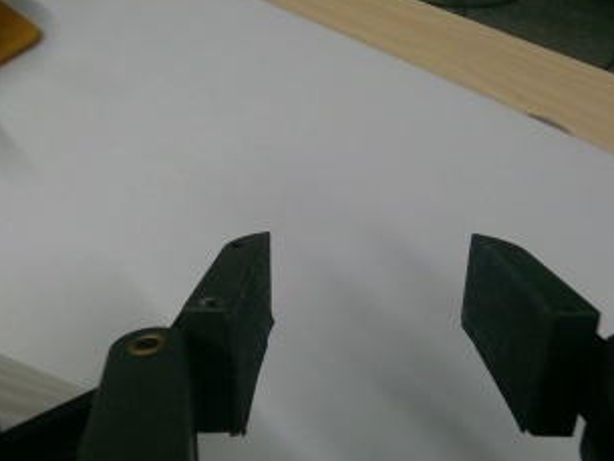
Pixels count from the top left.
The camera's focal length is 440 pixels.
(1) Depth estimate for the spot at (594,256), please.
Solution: The range from the camera to the spot at (594,256) is 18.6 centimetres.
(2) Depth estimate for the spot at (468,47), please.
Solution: The range from the camera to the spot at (468,47) is 29.9 centimetres.
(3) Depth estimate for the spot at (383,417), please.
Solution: The range from the camera to the spot at (383,417) is 16.3 centimetres.
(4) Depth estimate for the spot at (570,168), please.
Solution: The range from the camera to the spot at (570,168) is 21.1 centimetres.
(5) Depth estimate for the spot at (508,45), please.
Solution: The range from the camera to the spot at (508,45) is 29.6 centimetres.
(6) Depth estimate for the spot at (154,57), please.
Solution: The range from the camera to the spot at (154,57) is 29.5 centimetres.
